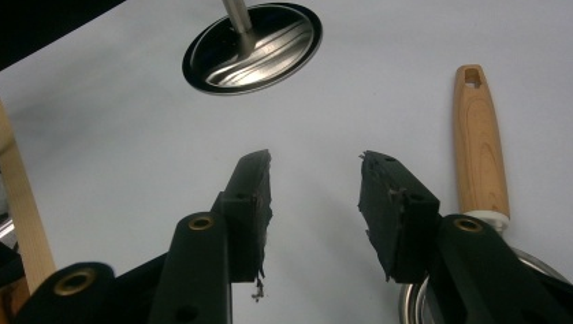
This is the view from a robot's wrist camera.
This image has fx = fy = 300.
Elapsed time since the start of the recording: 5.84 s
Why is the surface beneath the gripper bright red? The surface is not bright red; it is a pale whitish grey.
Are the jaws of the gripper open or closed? Open
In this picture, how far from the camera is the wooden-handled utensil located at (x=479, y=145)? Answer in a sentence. The camera depth at the wooden-handled utensil located at (x=479, y=145) is 6.5 in.
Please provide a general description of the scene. The photograph shows a pale, flat surface viewed from behind a pair of dark gripper fingers with worn tips. A round, shiny metal object with a stem lies beyond the fingers, and an item with a wooden handle and a round metal rim lies to the right. A strip of light wood and some partly visible clutter appear along the left edge.
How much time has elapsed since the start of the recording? 5.84 s
